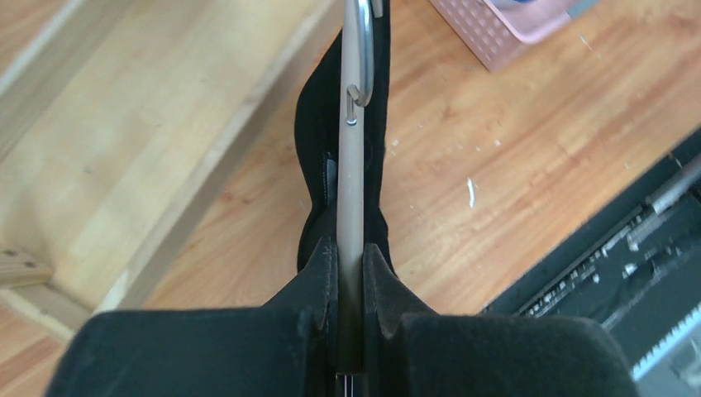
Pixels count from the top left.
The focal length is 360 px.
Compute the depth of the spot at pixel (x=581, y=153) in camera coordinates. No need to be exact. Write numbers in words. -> Forty-four centimetres
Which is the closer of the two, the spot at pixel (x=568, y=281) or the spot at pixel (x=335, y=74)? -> The spot at pixel (x=335, y=74)
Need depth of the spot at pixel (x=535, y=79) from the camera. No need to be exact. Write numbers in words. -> Forty-five centimetres
